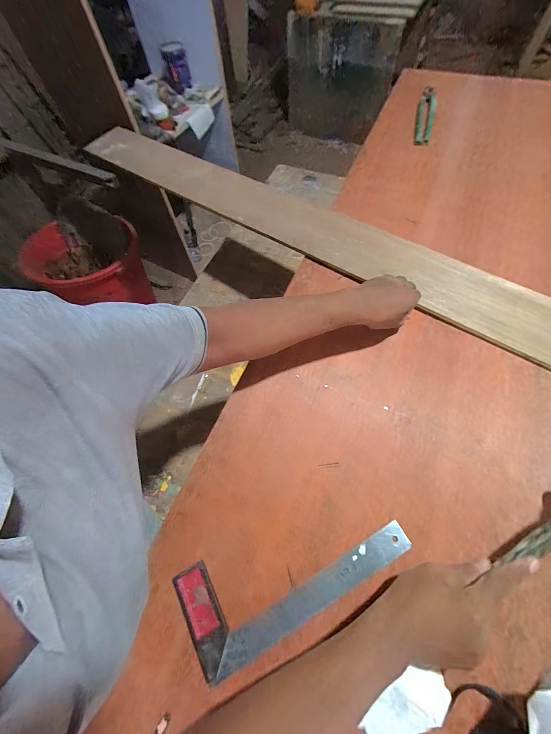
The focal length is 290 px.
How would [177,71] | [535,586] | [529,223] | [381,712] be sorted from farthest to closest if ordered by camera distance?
[177,71]
[529,223]
[535,586]
[381,712]

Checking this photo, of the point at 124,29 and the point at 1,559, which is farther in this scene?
the point at 124,29

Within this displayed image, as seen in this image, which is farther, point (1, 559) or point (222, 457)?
point (222, 457)

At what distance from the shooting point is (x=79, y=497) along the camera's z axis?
0.26 m

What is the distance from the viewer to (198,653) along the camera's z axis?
36.0 cm

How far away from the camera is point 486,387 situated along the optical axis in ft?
1.57

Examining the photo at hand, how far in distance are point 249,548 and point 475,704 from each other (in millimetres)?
300

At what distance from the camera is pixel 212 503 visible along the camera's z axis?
0.44 metres

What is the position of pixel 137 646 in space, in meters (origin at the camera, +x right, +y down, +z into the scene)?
(-0.176, 0.358, 0.369)

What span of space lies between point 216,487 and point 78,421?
0.827 ft

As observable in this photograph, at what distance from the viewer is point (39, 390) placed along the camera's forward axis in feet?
0.73

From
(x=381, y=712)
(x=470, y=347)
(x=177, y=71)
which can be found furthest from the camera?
(x=177, y=71)

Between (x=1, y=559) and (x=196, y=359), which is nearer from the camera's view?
(x=1, y=559)

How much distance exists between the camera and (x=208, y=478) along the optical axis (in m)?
0.45

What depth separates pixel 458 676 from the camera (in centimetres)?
33.3

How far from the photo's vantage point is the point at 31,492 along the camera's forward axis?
0.714 feet

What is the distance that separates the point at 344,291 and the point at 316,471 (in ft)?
0.94

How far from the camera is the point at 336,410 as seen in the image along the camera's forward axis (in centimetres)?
48.6

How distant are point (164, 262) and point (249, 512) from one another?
179.8 centimetres

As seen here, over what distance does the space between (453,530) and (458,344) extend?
30.4 cm

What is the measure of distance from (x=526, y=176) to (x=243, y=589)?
3.475ft

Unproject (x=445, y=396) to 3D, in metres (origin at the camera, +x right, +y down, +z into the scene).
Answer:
(0.281, 0.048, 0.479)

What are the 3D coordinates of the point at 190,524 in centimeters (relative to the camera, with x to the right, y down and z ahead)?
(-12.7, 23.7, 43.3)
